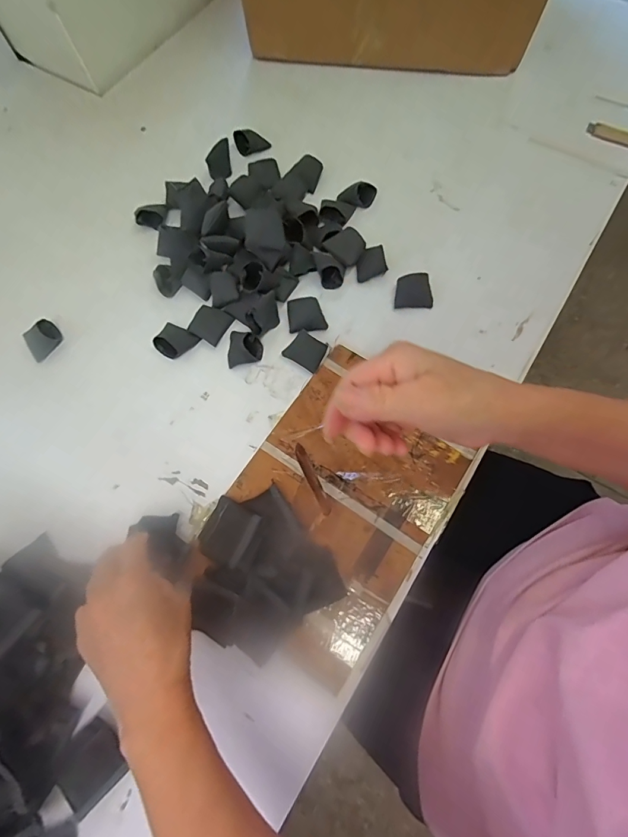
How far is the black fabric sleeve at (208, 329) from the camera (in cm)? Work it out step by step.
Opposite edges: (219, 309), (199, 339)
Real size ≈ 4.0 cm
Size in the image = √((219 - 199)² + (339 - 309)²) = 36 px
Focal length ≈ 410 px
Distance from the camera = focal length · real size / size in the image = 410 · 4.0 / 36 = 45.6 cm
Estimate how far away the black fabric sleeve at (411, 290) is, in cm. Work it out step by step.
Opposite edges: (393, 299), (433, 299)
Real size ≈ 4.4 cm
Size in the image = 433 - 393 = 40 px
Distance from the camera = focal length · real size / size in the image = 410 · 4.4 / 40 = 45.1 cm
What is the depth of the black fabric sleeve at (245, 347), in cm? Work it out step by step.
Opposite edges: (233, 331), (233, 368)
Real size ≈ 4.0 cm
Size in the image = 368 - 331 = 37 px
Distance from the camera = focal length · real size / size in the image = 410 · 4.0 / 37 = 44.3 cm
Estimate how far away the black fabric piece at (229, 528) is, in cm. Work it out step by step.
Opposite edges: (248, 509), (214, 565)
Real size ≈ 5.9 cm
Size in the image = √((248 - 214)² + (565 - 509)²) = 66 px
Distance from the camera = focal length · real size / size in the image = 410 · 5.9 / 66 = 36.7 cm
